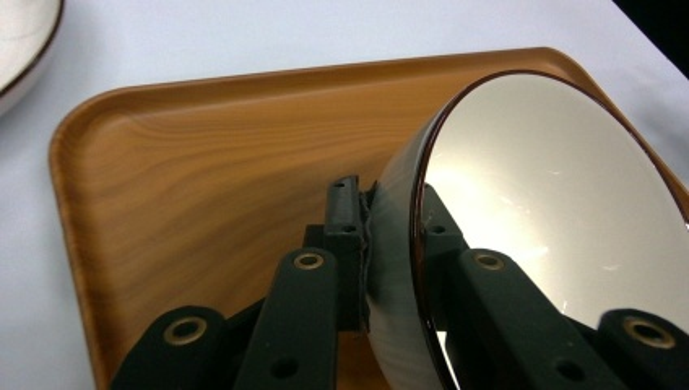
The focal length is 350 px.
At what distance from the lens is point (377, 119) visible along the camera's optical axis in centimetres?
21.2

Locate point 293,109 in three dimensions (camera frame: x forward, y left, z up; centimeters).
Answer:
(19.4, 2.8, 4.7)

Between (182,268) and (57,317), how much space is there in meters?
0.042

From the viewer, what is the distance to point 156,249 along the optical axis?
0.460ft

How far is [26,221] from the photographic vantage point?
132mm

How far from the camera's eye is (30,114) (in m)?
0.150

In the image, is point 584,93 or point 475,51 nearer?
point 584,93

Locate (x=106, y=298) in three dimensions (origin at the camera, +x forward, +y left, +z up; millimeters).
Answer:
(125, 85, -37)

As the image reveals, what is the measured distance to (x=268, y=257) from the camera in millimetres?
153

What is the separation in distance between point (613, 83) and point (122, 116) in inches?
16.66

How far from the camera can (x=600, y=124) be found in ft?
0.493

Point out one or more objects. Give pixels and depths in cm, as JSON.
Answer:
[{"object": "tray", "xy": [202, 163], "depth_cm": 16.2}, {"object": "bowl", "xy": [551, 202], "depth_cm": 17.4}]

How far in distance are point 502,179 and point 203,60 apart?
17.1cm

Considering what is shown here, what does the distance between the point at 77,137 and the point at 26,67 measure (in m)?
0.028

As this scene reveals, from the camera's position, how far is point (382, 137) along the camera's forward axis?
20.6 cm

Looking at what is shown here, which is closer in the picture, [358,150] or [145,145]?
[145,145]

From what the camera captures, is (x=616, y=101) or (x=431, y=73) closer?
(x=431, y=73)

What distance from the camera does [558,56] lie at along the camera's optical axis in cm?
31.0
